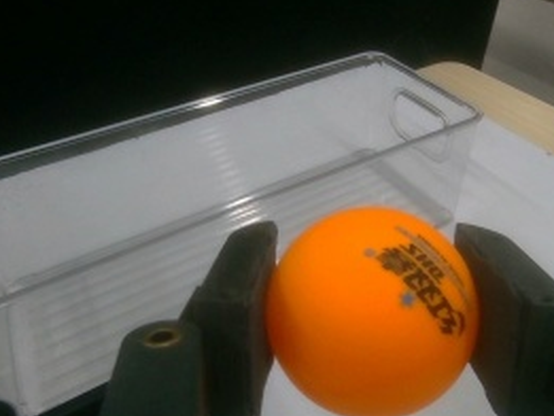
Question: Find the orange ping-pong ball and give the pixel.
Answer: <370, 315>

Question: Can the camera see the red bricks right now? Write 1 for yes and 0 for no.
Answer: 0

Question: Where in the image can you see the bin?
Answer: <192, 200>

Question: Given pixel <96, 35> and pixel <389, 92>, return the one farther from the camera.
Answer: pixel <96, 35>

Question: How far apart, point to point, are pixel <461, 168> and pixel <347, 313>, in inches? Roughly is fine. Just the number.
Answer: 8

